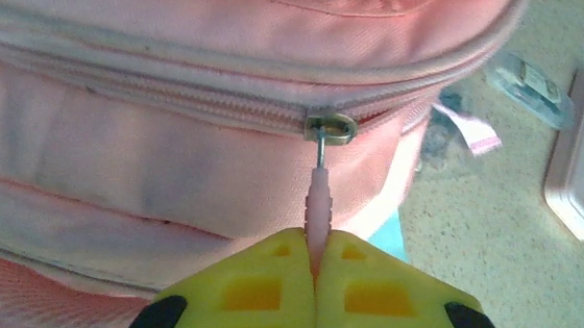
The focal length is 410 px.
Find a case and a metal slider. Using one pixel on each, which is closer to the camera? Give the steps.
Case: pixel (533, 81), depth: about 41.8 cm
Metal slider: pixel (330, 129), depth: about 11.2 cm
Comparison: 11.2 < 41.8
Closer to the camera: metal slider
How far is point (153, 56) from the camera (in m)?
0.107
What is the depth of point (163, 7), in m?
0.111
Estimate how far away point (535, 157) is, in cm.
42.3
